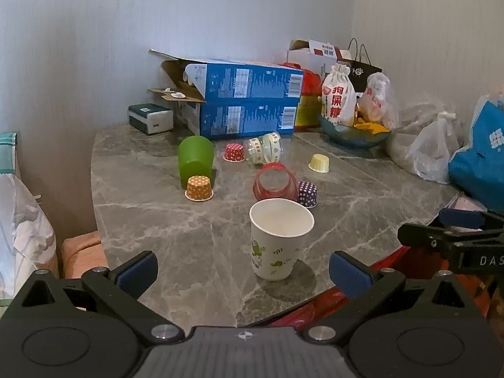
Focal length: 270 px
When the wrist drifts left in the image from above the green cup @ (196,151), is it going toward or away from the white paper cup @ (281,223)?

away from

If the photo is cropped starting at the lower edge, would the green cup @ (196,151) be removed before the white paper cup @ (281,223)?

no

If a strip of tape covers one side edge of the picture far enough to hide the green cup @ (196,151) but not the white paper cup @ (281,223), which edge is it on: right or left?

left

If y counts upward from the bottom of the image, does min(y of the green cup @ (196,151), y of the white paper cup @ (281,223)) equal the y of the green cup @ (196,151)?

no

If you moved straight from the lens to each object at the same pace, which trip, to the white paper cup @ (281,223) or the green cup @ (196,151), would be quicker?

the white paper cup

